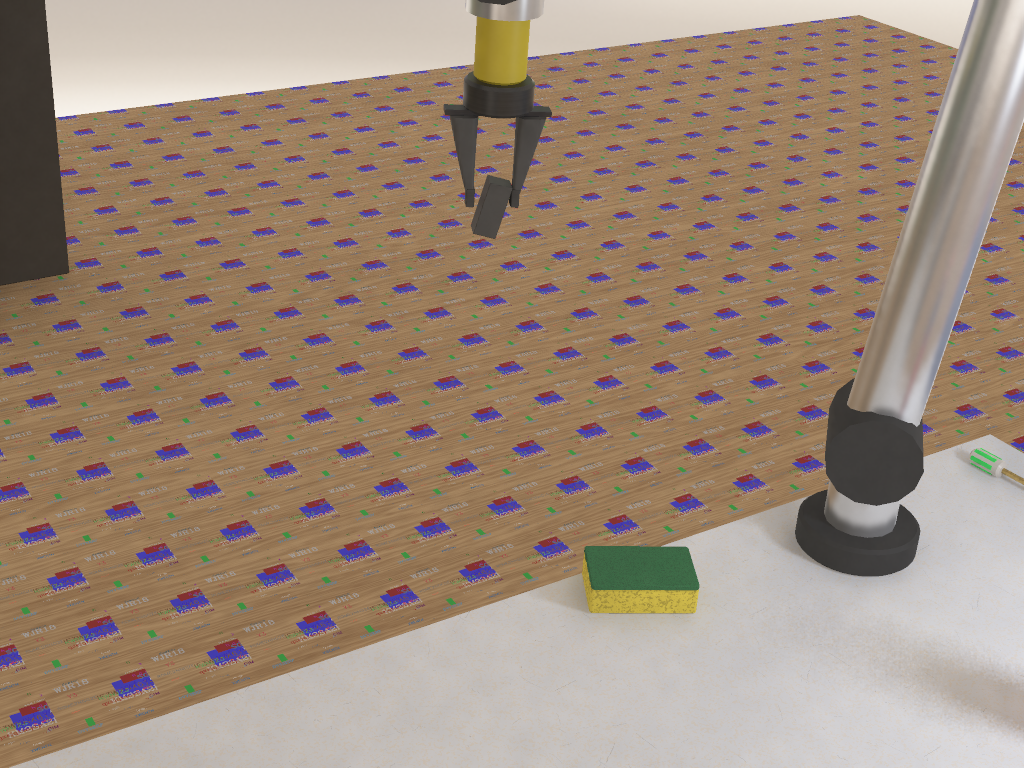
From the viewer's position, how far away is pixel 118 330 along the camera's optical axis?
3.996 meters

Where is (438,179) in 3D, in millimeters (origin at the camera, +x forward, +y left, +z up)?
(5125, 249, 692)

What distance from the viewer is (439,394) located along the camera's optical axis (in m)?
3.781

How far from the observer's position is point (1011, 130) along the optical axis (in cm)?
143.8

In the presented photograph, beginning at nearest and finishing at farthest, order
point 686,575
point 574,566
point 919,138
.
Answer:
1. point 686,575
2. point 574,566
3. point 919,138

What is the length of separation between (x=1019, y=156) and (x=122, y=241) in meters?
3.307

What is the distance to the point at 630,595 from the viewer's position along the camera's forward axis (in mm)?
1558

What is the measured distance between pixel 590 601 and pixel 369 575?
157.6cm

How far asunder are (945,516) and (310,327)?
8.362ft

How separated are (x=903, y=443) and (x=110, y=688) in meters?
1.689

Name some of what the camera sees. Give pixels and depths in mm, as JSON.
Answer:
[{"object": "box", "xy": [491, 206], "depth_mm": 1611}]

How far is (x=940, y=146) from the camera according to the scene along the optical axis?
4.804 ft

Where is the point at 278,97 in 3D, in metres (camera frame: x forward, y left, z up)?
(5.819, 0.898, 1.101)

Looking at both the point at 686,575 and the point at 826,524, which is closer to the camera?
the point at 686,575

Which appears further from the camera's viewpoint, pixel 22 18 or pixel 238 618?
pixel 22 18

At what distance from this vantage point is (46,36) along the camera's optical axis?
3.971 meters

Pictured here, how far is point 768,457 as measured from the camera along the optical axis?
11.791ft

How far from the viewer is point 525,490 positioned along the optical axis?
11.169ft
